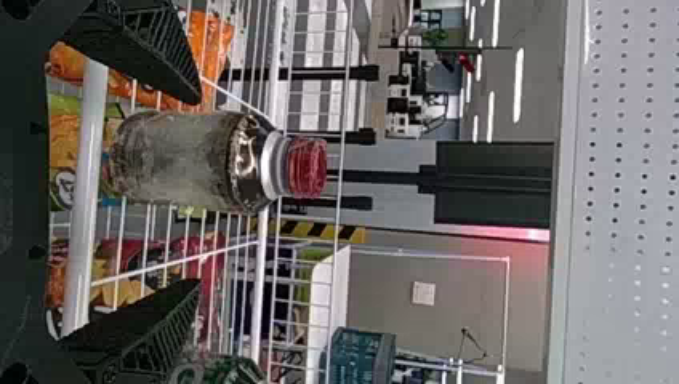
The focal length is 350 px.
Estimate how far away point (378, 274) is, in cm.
206.8
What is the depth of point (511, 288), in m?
1.90
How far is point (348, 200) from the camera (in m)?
1.67
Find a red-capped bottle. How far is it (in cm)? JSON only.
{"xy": [192, 160], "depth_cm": 20.1}
